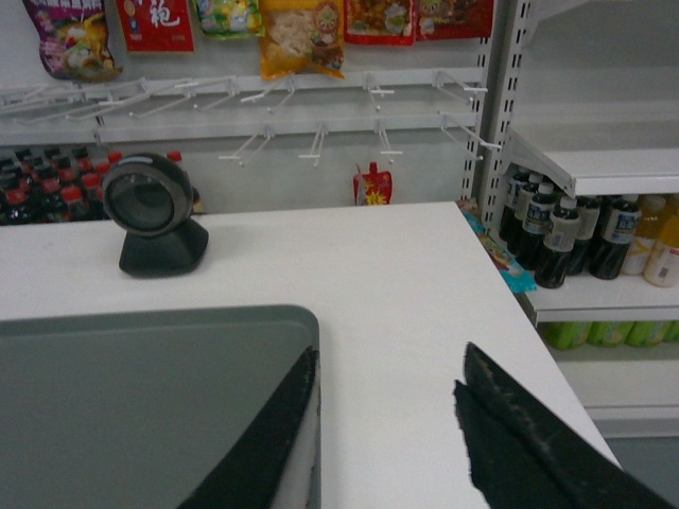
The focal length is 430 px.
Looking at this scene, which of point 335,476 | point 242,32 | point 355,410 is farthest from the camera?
point 242,32

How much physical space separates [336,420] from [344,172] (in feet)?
2.706

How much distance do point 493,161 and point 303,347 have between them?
87.5 centimetres

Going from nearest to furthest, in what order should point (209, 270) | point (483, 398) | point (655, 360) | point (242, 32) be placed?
point (483, 398), point (209, 270), point (242, 32), point (655, 360)

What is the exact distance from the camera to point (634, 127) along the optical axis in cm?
99.0

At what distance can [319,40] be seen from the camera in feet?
2.830

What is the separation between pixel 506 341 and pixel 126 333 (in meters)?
0.367

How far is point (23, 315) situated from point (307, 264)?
0.310 meters

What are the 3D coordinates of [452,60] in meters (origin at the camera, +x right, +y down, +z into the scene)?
(0.239, -0.457, 0.951)

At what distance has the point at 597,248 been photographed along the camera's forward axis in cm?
96.5

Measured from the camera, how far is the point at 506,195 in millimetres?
1120

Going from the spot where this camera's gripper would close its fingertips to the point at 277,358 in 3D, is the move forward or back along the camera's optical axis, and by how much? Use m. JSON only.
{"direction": "forward", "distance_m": 0.282}

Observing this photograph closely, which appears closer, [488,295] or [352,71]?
[488,295]

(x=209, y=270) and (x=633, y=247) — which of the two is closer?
(x=209, y=270)

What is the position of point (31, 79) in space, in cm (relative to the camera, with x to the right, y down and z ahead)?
(-69.0, -40.5, 92.6)

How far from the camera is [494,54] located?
964 millimetres

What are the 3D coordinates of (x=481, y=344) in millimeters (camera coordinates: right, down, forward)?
(126, 76, 398)

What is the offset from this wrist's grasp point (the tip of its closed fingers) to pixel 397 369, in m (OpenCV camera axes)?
(0.036, 0.071, 0.274)

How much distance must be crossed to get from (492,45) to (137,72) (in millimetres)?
791

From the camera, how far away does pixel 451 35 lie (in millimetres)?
891

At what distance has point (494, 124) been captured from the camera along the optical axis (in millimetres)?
1040

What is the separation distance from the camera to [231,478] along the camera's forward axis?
62 mm

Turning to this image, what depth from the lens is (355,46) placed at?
91.3 centimetres

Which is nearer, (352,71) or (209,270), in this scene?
(209,270)

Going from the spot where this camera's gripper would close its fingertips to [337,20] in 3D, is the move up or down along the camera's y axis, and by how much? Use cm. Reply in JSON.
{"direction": "up", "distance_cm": 51.3}

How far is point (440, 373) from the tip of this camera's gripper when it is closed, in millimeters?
288

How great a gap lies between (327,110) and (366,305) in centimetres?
68.0
